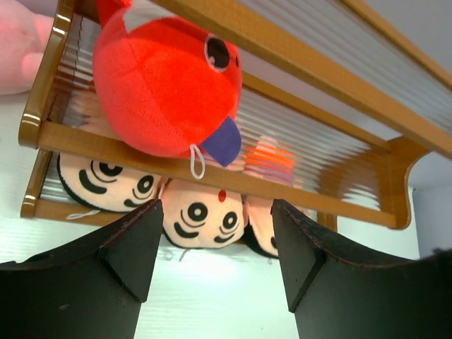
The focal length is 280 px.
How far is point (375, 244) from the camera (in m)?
0.632
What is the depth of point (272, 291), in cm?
46.1
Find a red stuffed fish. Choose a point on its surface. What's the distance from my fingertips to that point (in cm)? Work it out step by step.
Where the fingertips would meet: at (217, 203), depth ~ 14.9 cm
Red stuffed fish: at (168, 77), depth ~ 15.8 cm
Ahead = object depth - fingertip depth = 15.8 - 14.9 = 0.9 cm
Right of the fingertips ~ -2.8 cm
Down from the fingertips ~ -7.1 cm
Straight-line distance = sqrt(ahead**2 + right**2 + down**2) = sqrt(0.9**2 + (-2.8)**2 + (-7.1)**2) = 7.7 cm
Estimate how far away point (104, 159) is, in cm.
22.0
